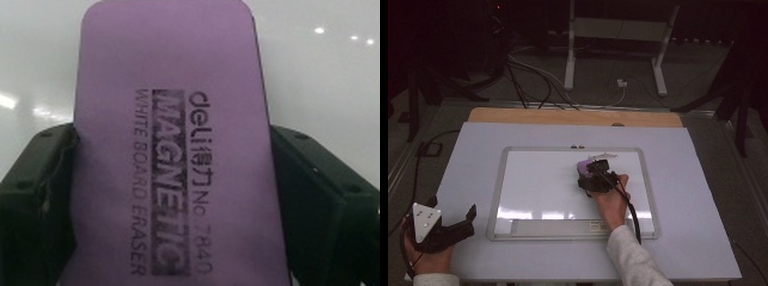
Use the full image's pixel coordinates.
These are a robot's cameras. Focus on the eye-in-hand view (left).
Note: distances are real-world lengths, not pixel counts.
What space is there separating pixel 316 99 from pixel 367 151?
23mm

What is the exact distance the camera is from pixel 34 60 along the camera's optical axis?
0.135 metres

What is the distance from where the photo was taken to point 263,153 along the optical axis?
88 millimetres

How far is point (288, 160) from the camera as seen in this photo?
0.083 m

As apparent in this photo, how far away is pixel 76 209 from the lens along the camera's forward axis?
8.0 centimetres

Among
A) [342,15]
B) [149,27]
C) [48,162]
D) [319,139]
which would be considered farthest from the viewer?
[342,15]

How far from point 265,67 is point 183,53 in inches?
2.22

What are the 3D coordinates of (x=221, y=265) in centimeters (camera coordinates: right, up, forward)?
(0.6, -2.5, 7.9)

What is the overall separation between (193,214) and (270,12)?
10.0cm

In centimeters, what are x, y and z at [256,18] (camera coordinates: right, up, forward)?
(2.5, 4.8, 15.0)

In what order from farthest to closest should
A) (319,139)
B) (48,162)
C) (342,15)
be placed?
(342,15) > (319,139) > (48,162)

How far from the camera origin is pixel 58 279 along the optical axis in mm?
74

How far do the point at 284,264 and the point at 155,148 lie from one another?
0.036 metres

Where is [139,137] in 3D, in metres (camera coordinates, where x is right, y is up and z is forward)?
(-0.012, 0.001, 0.086)

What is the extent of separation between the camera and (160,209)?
0.268ft

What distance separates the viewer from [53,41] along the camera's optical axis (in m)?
0.139

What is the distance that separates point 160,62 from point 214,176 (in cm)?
3.1

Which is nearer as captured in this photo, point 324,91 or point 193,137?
point 193,137

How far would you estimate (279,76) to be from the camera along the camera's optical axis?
0.464 ft

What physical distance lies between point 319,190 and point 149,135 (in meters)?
0.036

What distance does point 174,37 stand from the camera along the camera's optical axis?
3.75 inches

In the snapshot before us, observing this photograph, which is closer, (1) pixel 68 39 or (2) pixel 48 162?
(2) pixel 48 162
